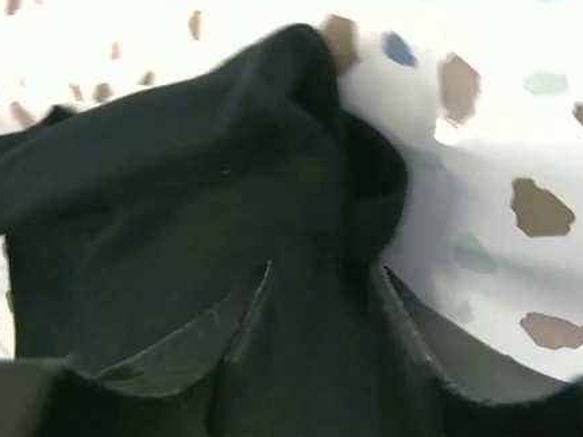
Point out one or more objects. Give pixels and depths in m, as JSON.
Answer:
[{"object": "black shirt", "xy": [154, 204], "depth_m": 0.213}]

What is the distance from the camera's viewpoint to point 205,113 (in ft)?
0.58

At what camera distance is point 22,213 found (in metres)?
0.25

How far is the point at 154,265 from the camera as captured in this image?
23.0cm

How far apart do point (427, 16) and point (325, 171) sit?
5.3cm

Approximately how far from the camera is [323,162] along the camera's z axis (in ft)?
0.53

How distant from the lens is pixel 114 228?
9.27 inches

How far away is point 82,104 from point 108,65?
30 millimetres

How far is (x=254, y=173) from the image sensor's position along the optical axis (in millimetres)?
178

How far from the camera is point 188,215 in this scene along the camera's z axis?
205 mm

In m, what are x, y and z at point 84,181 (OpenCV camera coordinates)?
(-0.084, -0.015, 0.220)

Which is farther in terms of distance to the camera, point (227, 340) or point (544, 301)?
point (544, 301)

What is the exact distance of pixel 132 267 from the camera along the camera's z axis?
0.789 feet

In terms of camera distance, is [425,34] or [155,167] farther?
[155,167]

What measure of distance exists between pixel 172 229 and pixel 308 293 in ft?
0.21

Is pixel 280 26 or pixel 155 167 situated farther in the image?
pixel 155 167

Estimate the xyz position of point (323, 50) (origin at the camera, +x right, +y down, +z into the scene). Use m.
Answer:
(0.010, -0.051, 0.160)

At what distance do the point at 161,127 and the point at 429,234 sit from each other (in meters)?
0.10
